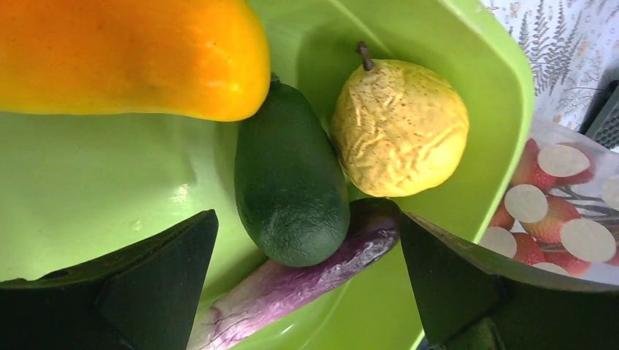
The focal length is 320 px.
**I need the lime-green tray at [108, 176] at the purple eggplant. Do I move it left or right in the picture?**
Right

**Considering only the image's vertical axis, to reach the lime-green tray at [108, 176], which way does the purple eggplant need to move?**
Up

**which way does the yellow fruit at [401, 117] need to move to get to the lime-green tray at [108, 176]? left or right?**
Left

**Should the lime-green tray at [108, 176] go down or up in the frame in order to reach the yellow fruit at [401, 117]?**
Up

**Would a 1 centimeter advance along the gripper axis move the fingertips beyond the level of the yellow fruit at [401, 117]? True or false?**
False

